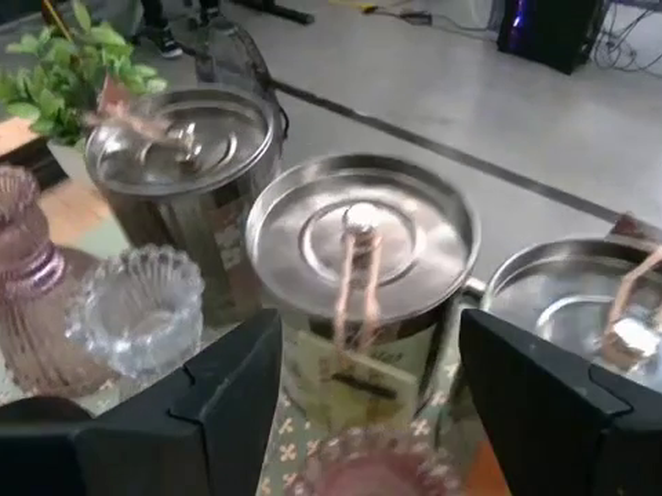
Q1. So which is further, pixel <360, 174> or pixel <564, 385>?
A1. pixel <360, 174>

Q2. I'd like to know which is nearer the camera: pixel <458, 302> or pixel <424, 117>.
A2. pixel <458, 302>

Q3. As seen in the photo, which lies farther from the camera: pixel <557, 367> or pixel <430, 102>?
A3. pixel <430, 102>

Q4. How far back from the lens is pixel <640, 196> in mm? Number only.
A4. 1717

Q5. How long would a straight line from pixel <640, 196> to pixel <360, 174> be in mm? Number only.
A5. 1978

Q6. How far apart are pixel <557, 367> and pixel <424, 117> in real space, point to point in mm? Number only.
A6. 2172

